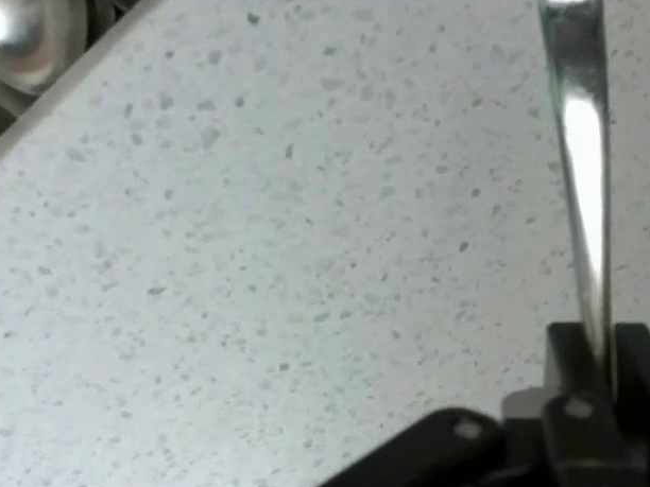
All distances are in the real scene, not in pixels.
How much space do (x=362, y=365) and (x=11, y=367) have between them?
0.112 metres

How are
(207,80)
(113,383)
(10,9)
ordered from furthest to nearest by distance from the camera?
(10,9) > (113,383) > (207,80)

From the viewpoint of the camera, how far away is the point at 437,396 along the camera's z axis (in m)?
0.291

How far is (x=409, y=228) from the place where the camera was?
257 millimetres

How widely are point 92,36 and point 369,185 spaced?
0.468 ft

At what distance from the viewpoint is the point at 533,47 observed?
0.764ft

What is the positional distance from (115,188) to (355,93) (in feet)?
0.243

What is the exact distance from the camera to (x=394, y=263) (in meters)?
0.262

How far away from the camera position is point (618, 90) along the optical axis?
24.2 centimetres

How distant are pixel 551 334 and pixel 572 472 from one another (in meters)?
0.064

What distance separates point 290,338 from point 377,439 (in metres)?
0.059

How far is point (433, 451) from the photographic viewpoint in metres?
0.110

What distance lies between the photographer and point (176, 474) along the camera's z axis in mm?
291

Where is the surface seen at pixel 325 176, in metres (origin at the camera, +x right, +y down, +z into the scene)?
(0.001, -0.020, 0.244)

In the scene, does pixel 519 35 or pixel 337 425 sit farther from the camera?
pixel 337 425

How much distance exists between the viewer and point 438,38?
0.228 metres

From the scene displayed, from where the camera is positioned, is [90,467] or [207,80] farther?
[90,467]

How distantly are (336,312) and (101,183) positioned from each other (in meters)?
0.084

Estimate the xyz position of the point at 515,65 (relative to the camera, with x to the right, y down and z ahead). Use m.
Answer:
(0.058, -0.054, 0.234)

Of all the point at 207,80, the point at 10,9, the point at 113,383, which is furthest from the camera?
the point at 10,9

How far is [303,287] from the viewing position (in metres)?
0.262

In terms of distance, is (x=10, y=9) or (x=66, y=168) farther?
(x=10, y=9)

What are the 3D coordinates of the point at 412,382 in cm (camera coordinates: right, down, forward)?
(3.3, 5.2, 28.7)
